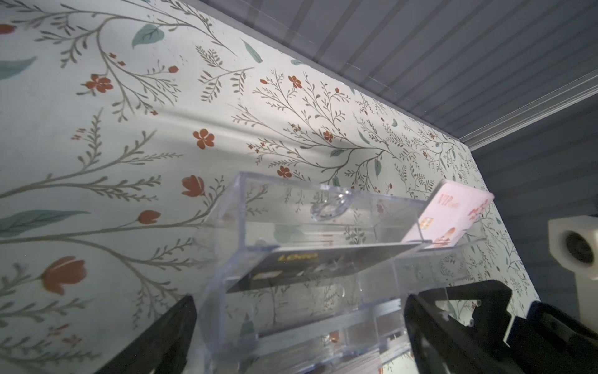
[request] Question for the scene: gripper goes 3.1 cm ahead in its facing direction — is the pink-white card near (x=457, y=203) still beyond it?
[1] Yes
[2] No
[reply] [1]
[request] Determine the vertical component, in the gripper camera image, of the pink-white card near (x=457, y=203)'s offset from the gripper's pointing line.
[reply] Up 0.7 cm
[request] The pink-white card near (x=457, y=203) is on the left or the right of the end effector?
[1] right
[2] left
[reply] [1]
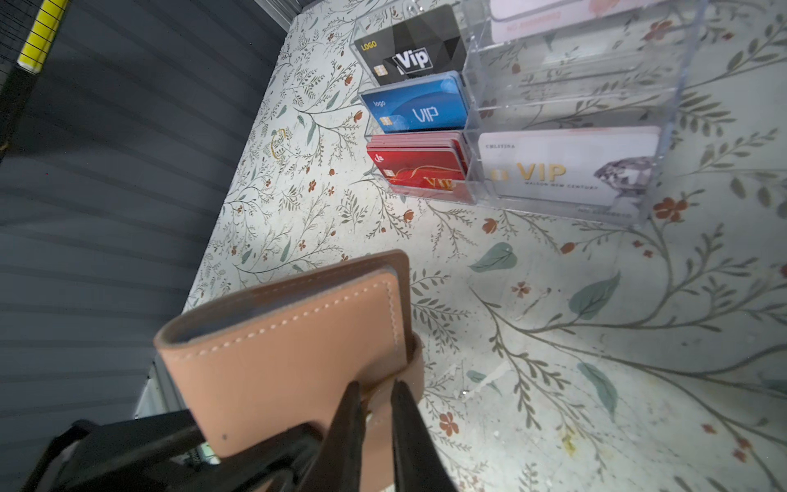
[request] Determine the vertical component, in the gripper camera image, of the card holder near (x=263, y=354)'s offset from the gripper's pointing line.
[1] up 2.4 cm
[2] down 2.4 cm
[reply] [1]
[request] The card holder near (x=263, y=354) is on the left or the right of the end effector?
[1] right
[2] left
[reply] [2]
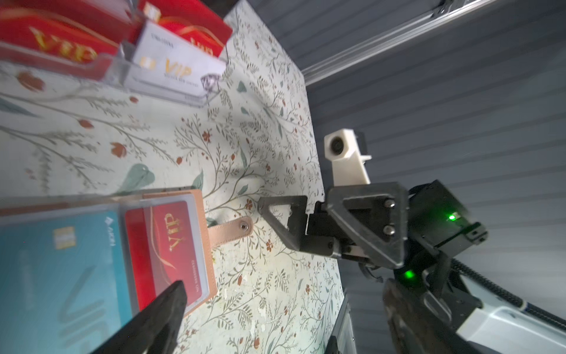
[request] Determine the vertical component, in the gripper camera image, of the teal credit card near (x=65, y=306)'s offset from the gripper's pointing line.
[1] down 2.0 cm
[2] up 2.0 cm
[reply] [1]
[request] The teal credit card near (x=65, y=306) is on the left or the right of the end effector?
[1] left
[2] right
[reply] [1]
